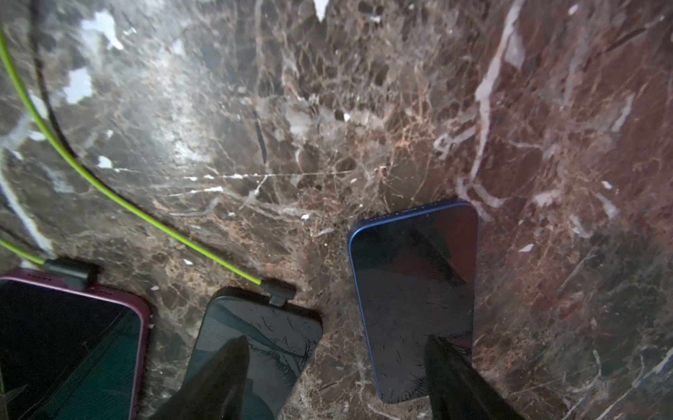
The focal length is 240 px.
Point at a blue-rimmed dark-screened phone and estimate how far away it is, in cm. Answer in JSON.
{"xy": [412, 250], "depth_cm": 12.8}
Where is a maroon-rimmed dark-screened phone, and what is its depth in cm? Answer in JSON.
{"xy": [73, 336], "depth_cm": 13.4}
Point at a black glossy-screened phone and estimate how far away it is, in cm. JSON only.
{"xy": [281, 331], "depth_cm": 14.6}
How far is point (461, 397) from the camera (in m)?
0.069
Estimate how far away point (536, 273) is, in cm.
15.3
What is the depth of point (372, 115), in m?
0.106
